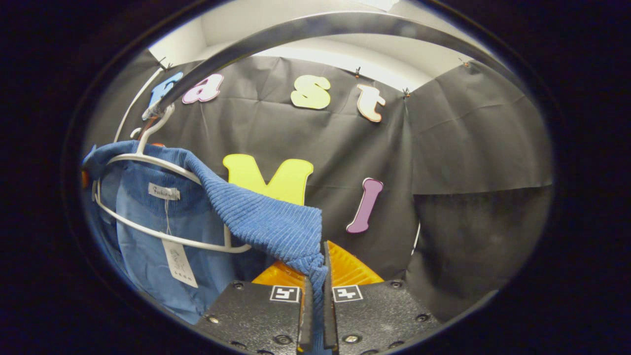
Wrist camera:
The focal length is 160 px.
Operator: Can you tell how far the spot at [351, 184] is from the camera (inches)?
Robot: Somewhere near 25.6 in.
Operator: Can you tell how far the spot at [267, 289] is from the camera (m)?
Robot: It's about 0.058 m away.
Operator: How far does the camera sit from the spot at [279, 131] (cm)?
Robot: 57.8 cm or so.
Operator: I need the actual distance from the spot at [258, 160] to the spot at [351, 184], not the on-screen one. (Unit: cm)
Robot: I get 38.9 cm.
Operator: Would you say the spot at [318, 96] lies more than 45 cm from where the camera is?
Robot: Yes.
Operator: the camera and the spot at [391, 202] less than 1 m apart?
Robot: Yes.
